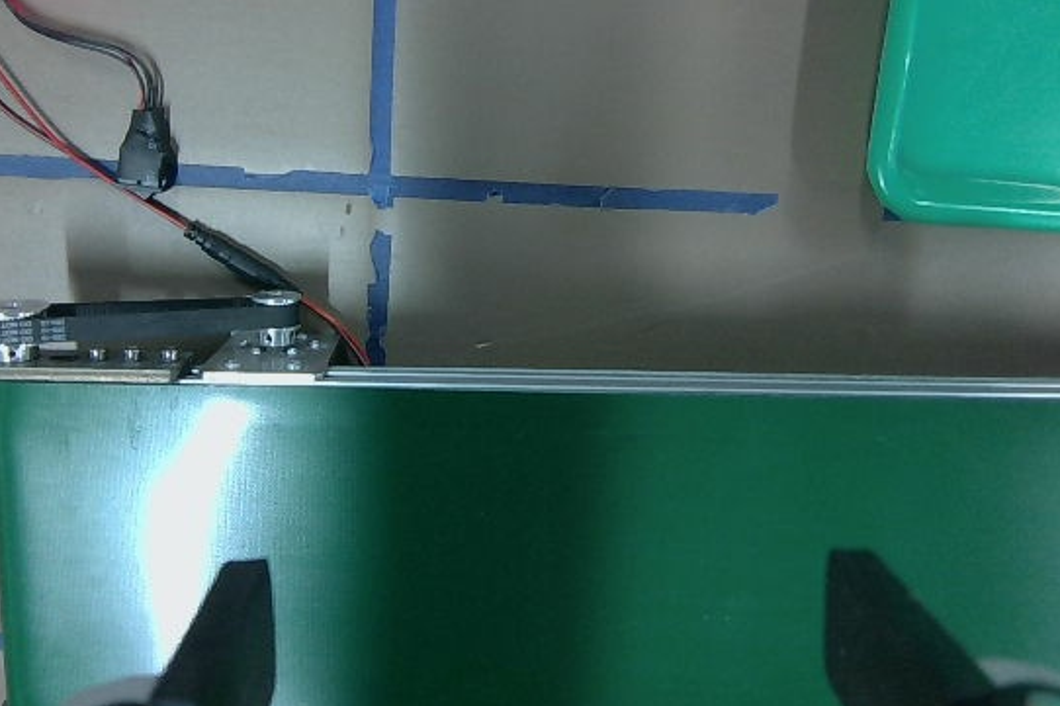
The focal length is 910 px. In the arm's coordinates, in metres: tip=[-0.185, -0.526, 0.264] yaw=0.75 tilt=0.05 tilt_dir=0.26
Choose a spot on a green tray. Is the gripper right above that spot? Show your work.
Green tray: at (980, 139)
Where the gripper would land: (478, 295)
Gap right in the image ≈ 0.236 m
Gap up in the image ≈ 0.067 m
Image right, in the arm's axes = (cos(yaw), sin(yaw)) = (cos(0.75), sin(0.75)) = (0.732, 0.682)
Image up, in the arm's axes = (-sin(yaw), cos(yaw)) = (-0.682, 0.732)
Move = gap right × image right + gap up × image up = 0.236 × (0.732, 0.682) + 0.067 × (-0.682, 0.732) = (0.127, 0.210) m
New position = tip + move = (-0.185, -0.526) + (0.127, 0.210) = (-0.058, -0.316) m
Distance to move = √(0.127² + 0.210²) = 0.245 m
Lined up (within 0.02 m)? 0.245 ≥ 0.02, so no
